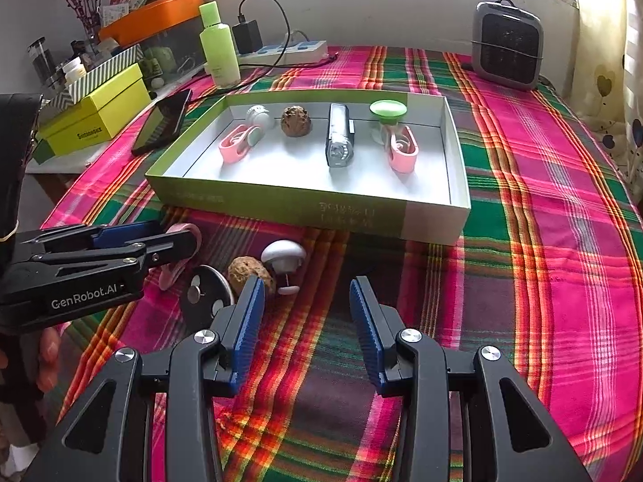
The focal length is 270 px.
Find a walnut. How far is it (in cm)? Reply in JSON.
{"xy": [295, 118], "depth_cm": 24.4}
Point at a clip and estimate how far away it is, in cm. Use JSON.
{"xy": [235, 145], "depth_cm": 24.0}
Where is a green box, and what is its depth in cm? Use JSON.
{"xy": [386, 207], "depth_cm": 14.9}
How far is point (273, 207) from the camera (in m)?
0.180
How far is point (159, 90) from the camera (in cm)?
53.9
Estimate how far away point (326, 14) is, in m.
0.512
